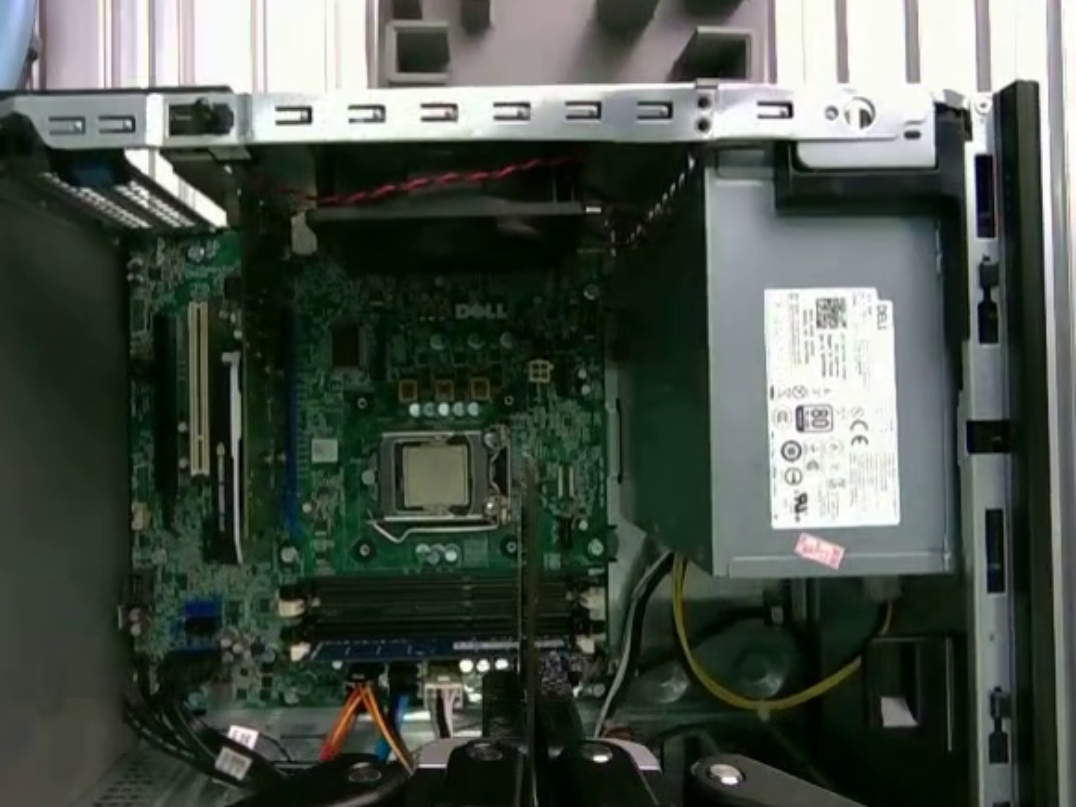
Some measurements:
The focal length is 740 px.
With the wrist camera held in place, toward which side should the green motherboard seen at (340, 423) be moved to centre it horizontally in the image?
Answer: right
What displacement of the green motherboard seen at (340, 423), in camera-frame left/right, up/down and forward/back, would make it coincide with the CPU socket seen at (442, 479)?
Answer: 5.2 centimetres right, then 2.8 centimetres down, then 0.5 centimetres back
Is the CPU socket narrower than a width of 10 centimetres? Reply YES or NO.
Answer: YES
